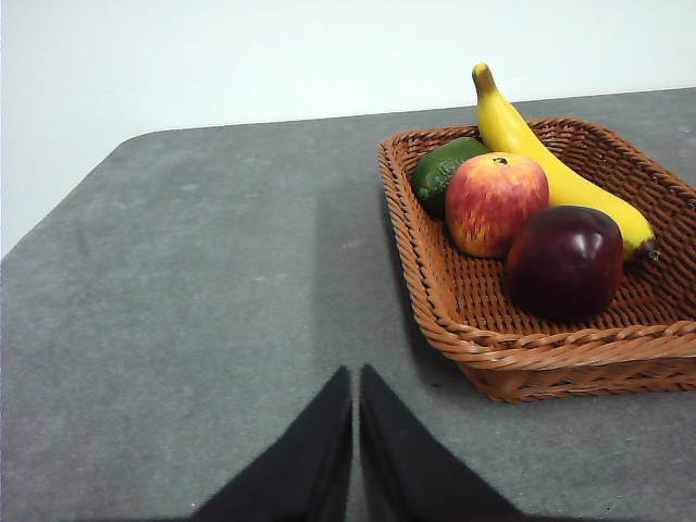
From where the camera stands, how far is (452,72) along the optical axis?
0.687 m

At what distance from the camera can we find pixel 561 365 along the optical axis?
20.7 centimetres

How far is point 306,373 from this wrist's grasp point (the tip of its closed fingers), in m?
0.168

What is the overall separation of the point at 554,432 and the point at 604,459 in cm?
2.4

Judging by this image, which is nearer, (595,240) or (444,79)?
(595,240)

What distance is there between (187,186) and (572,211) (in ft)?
1.297

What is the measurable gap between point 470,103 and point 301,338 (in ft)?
1.736

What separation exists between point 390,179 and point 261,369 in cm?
16.7

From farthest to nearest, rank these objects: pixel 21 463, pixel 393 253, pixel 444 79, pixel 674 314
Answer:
pixel 444 79 → pixel 393 253 → pixel 674 314 → pixel 21 463

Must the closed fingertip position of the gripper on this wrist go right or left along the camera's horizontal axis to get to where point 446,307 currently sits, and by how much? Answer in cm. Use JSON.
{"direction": "right", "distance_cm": 4.7}

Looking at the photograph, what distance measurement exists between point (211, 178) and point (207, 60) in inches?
8.18

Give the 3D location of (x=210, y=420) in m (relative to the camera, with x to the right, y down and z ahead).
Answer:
(-0.077, 0.084, 0.261)

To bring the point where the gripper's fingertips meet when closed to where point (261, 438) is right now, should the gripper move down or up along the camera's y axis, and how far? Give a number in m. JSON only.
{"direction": "down", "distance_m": 0.060}

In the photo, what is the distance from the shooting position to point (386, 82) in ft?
2.253

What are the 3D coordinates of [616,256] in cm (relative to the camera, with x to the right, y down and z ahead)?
(14.1, -0.3, 27.0)

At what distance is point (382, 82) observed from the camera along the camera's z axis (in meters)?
0.686

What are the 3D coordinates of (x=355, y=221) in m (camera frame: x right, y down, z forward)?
(-0.001, -0.036, 0.440)

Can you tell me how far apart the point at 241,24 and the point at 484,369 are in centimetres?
58.2

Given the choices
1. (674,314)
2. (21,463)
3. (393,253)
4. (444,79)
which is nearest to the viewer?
(21,463)

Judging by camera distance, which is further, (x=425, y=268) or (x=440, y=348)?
(x=425, y=268)

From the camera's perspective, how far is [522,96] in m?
0.716

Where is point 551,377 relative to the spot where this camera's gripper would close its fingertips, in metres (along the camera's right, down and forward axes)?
(0.091, 0.025, 0.111)

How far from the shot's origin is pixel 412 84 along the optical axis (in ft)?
2.271

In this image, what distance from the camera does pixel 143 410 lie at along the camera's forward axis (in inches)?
10.59

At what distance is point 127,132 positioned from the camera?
0.695m

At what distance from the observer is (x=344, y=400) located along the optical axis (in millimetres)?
102

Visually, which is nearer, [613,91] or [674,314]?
[674,314]
